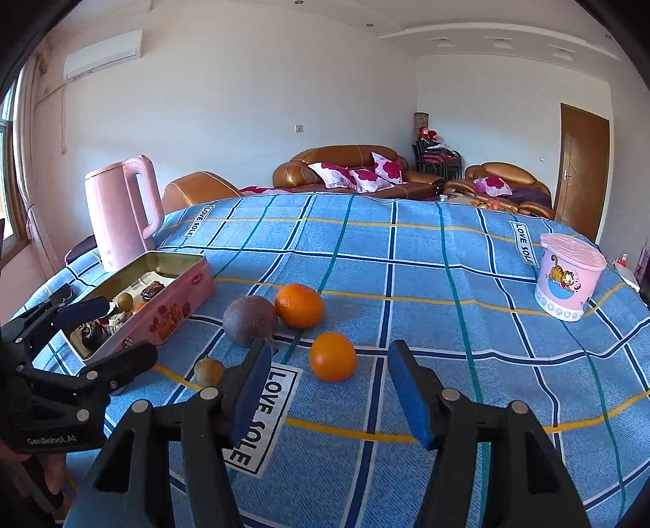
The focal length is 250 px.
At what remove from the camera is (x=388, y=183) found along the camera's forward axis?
2.572 m

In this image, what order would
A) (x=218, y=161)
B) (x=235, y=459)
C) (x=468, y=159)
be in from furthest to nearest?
1. (x=468, y=159)
2. (x=218, y=161)
3. (x=235, y=459)

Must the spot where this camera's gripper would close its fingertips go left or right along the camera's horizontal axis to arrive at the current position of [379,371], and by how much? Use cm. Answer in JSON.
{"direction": "right", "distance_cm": 3.9}

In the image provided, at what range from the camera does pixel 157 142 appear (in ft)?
5.215

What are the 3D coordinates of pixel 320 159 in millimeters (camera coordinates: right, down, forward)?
(-80, -1304, 2486)

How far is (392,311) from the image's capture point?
0.807 ft

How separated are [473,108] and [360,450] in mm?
4487

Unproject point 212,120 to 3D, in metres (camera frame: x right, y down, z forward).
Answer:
(-1.099, -1.520, 1.830)

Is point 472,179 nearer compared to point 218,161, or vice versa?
point 218,161

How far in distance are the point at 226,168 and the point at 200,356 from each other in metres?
2.441

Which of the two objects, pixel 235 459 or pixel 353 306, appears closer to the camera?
pixel 235 459

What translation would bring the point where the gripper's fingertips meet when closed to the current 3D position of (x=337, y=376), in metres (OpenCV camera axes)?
(0.006, 0.033, 0.040)

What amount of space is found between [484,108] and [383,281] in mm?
4270

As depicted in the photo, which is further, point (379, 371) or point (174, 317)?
point (174, 317)

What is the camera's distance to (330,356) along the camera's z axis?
0.172m

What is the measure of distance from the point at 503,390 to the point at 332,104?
3.314 metres

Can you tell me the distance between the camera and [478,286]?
0.876 feet

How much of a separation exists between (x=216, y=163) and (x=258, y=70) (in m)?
1.137

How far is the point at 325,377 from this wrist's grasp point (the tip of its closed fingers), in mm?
54

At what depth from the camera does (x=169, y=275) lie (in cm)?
33.7

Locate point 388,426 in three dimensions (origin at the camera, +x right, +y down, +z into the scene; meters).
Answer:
(0.040, 0.098, 0.142)

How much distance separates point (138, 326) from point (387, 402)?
0.228 metres

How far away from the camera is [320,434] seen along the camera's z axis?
0.141 m

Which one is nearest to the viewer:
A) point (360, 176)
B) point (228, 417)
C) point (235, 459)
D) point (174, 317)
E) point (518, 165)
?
point (228, 417)

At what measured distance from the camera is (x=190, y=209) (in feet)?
1.640

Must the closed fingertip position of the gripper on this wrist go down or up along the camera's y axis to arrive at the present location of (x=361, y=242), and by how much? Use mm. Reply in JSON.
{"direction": "up", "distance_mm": 91}

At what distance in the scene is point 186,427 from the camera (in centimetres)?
5.4
